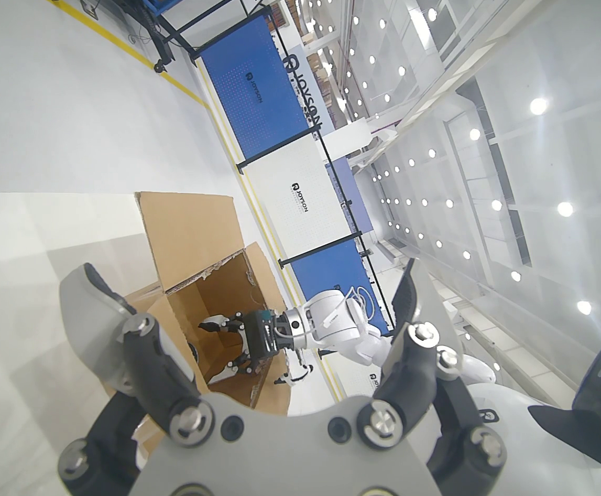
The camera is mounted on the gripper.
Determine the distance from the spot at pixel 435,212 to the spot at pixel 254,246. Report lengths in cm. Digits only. 745.1
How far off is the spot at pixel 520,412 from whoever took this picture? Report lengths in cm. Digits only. 41.2
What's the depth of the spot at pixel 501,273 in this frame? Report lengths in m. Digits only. 5.622
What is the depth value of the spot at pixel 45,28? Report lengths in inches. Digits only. 43.1
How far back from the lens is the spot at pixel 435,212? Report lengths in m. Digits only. 6.972
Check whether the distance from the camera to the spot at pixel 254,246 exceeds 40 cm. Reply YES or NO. YES.
